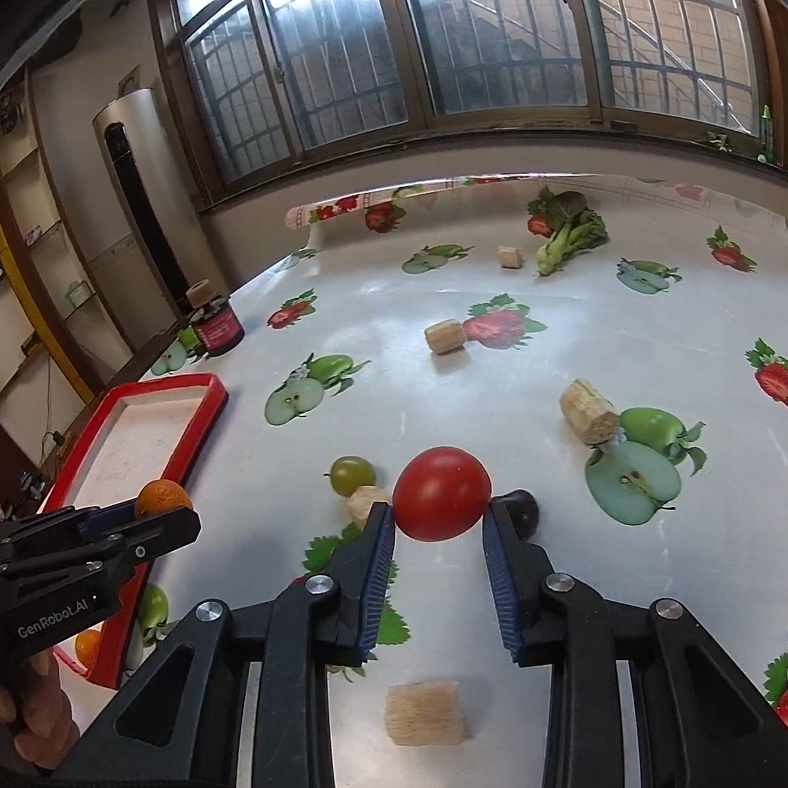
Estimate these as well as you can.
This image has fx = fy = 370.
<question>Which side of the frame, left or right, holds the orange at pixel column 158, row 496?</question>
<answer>left</answer>
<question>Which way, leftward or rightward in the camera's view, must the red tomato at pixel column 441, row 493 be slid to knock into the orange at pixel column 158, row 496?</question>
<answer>leftward</answer>
